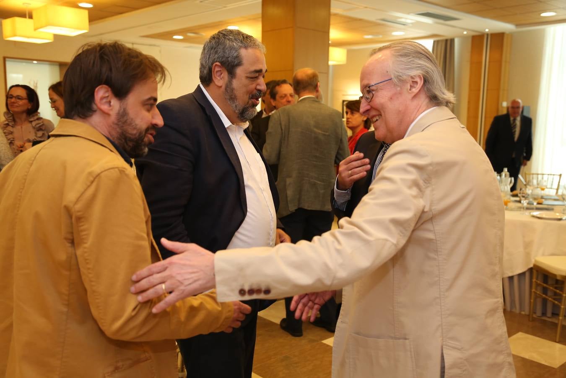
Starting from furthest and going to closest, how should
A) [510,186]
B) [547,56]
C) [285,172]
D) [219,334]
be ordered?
[547,56], [510,186], [285,172], [219,334]

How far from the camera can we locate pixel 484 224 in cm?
133

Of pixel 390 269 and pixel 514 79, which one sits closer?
pixel 390 269

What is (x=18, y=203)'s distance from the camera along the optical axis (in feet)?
3.76

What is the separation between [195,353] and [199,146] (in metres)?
0.75

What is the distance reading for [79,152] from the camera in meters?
1.12

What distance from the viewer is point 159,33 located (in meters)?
11.0

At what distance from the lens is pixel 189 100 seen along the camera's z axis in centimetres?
186

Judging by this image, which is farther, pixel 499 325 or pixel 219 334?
pixel 219 334

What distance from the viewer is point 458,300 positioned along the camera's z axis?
1298mm

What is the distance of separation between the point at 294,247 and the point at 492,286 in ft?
1.89

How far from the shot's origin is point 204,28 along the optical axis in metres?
10.5

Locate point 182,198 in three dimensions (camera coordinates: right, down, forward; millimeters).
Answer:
(-348, 31, 1704)

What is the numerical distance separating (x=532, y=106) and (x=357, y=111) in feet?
25.0

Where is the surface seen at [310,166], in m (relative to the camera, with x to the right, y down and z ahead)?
(0.21, -0.18, 3.87)

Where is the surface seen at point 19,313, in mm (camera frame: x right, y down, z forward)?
(-601, 284, 1130)

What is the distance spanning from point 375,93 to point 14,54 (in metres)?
10.7

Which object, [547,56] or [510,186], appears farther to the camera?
[547,56]

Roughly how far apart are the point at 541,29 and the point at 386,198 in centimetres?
1072

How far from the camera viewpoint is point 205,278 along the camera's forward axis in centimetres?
118

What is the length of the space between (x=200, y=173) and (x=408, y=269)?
2.63ft

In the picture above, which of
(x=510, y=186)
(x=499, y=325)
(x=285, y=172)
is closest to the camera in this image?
(x=499, y=325)

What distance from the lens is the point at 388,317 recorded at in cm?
137
